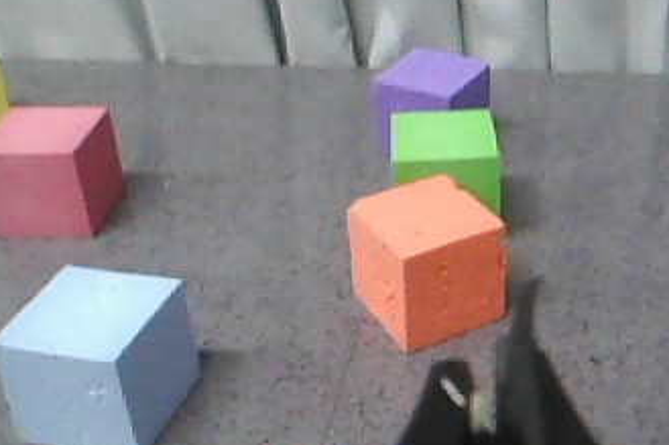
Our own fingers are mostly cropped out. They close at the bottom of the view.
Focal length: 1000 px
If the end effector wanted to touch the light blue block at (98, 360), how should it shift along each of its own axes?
0.162 metres left, 0.157 metres down, 0.267 metres forward
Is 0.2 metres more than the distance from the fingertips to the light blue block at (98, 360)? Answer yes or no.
No
